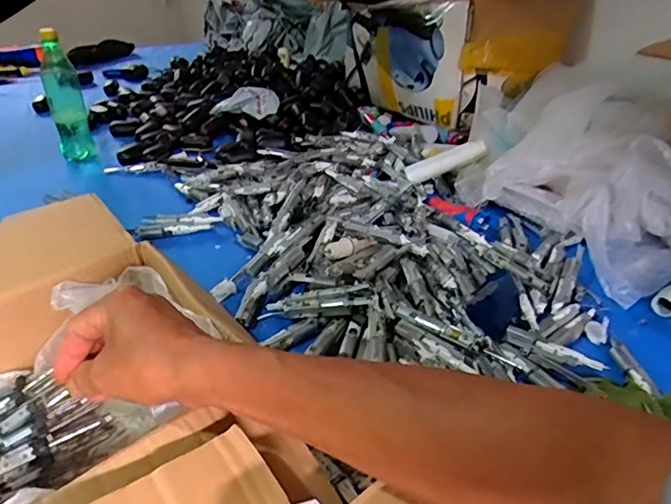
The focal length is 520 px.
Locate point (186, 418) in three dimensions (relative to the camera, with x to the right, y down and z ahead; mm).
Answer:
(-103, 115, 360)

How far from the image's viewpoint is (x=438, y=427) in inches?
10.35

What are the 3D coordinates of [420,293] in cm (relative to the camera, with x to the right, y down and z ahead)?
(10.1, 5.0, 62.2)

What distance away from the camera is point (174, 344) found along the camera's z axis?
0.33 metres

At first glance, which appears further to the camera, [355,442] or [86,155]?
[86,155]

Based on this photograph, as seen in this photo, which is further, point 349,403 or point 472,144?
point 472,144

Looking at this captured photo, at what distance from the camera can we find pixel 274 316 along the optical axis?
625 millimetres

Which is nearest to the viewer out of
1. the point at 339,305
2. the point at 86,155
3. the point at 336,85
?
the point at 339,305

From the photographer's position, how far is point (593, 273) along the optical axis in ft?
2.22

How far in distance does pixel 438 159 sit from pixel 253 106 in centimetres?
45.2

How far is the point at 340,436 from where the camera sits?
0.29 m

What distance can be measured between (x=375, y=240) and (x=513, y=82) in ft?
1.96

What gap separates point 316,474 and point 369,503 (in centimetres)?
6.3

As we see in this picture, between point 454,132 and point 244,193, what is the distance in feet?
1.41

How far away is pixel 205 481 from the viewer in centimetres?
31.7

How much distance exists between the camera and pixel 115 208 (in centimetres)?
88.5

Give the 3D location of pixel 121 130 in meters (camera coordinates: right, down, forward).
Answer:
(-0.464, -0.262, 1.142)

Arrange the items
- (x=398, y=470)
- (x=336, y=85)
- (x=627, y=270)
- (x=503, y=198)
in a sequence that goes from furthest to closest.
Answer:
(x=336, y=85) > (x=503, y=198) > (x=627, y=270) > (x=398, y=470)

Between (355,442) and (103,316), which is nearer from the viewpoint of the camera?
(355,442)

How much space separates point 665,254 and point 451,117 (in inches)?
18.80

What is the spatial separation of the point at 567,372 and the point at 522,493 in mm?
327

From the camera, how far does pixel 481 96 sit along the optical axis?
94.4 cm

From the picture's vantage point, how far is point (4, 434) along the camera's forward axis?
383 millimetres
